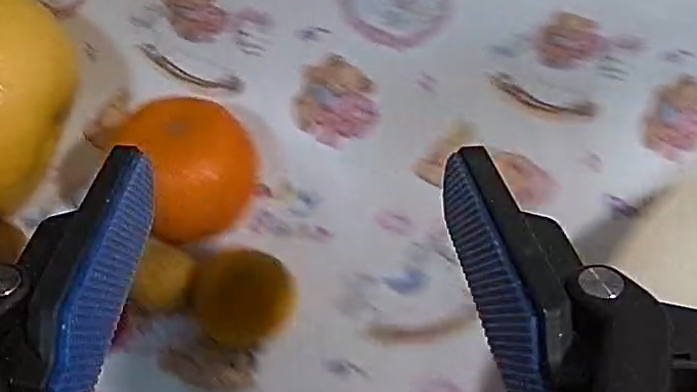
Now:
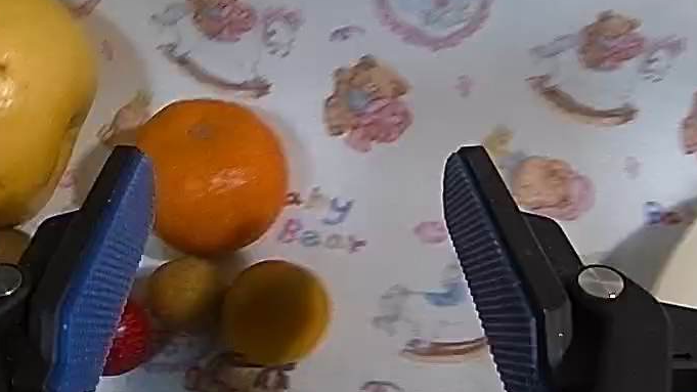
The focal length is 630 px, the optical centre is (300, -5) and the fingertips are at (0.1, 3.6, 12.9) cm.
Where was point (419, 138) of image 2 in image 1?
[383, 133]
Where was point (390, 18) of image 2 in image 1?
[354, 19]
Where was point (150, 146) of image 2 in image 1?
[144, 146]
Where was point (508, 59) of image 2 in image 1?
[468, 58]
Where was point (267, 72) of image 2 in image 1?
[240, 70]
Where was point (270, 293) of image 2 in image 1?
[241, 279]
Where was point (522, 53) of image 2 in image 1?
[482, 52]
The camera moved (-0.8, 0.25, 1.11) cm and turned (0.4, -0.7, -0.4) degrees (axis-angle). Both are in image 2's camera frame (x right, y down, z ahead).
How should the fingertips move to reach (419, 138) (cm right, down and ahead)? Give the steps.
In image 1: (383, 133)
Lens distortion: small
Without the rotation = (383, 133) rotated by (-0.4, 0.7, 0.4) degrees = (390, 138)
Parallax in x = 390 - 419 = -29 px
Pixels from centre = 390 - 300 = 90 px
Depth = (focal length * move right - pixels from centre * move ahead) / parallax = (630 * (-0.8) - 90 * 1.11) / (-29) = (-504 - 99.9) / (-29) = -603.9 / (-29) = 20.8 cm
Right of the camera ~ 4.0 cm
Down from the camera ~ 4.9 cm
From the fingertips = (right, down, depth) - fingertips = (4.0, 4.9, 20.8) - (0.1, 3.6, 12.9) = (3.9, 1.3, 7.9) cm
Would the fingertips close on that exact spot? no
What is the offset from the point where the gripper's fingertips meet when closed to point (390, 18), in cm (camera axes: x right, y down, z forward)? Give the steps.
In image 1: (354, 19)
Lens distortion: small
Without the rotation = (354, 19) rotated by (-0.4, 0.7, 0.4) degrees = (362, 24)
Parallax in x = 362 - 390 = -28 px
Pixels from centre = 362 - 300 = 62 px
Depth = (focal length * move right - pixels from centre * move ahead) / parallax = (630 * (-0.8) - 62 * 1.11) / (-28) = (-504 - 68.82) / (-28) = -572.82 / (-28) = 20.5 cm
Right of the camera = (x - centre x) * depth / focal length = (390 - 300) * 20.5 / 630 = 2.9 cm
Down from the camera = (y - centre y) * depth / focal length = (18 - (-5)) * 20.5 / 630 = 0.7 cm
From the fingertips = (right, down, depth) - fingertips = (2.9, 0.7, 20.5) - (0.1, 3.6, 12.9) = (2.8, -2.9, 7.6) cm
Would the fingertips close on that exact spot? no
